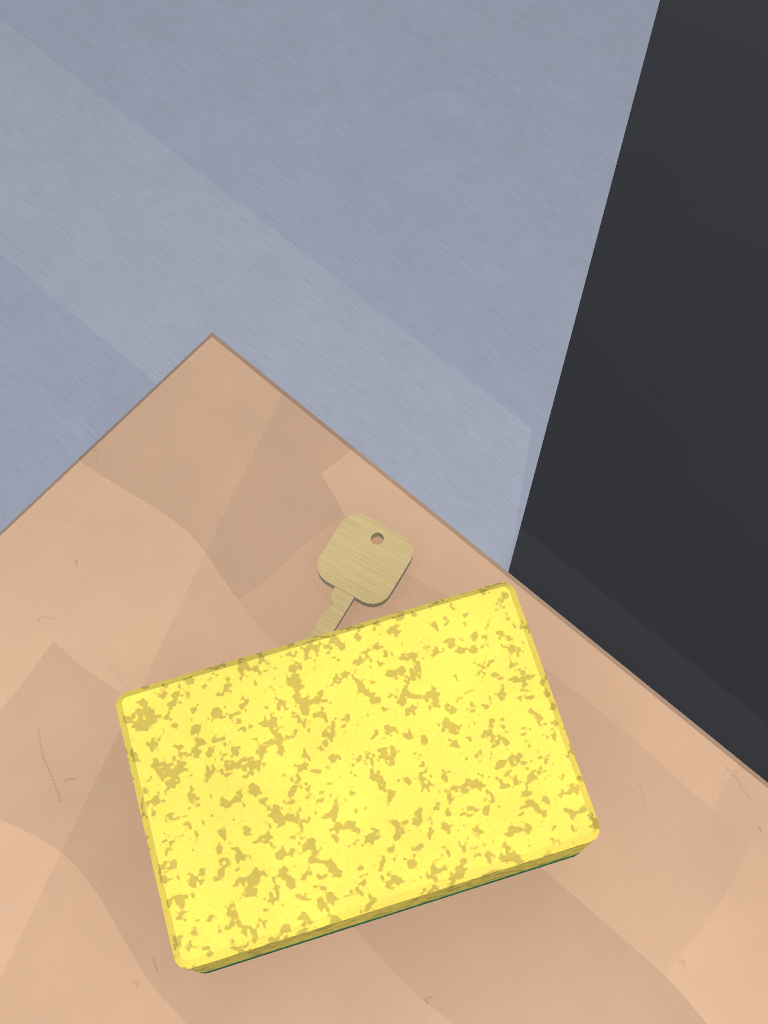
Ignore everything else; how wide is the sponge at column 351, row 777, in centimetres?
roughly 7.6 centimetres
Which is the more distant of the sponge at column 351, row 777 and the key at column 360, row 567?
the key
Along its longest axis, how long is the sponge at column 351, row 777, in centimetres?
roughly 11.3 centimetres
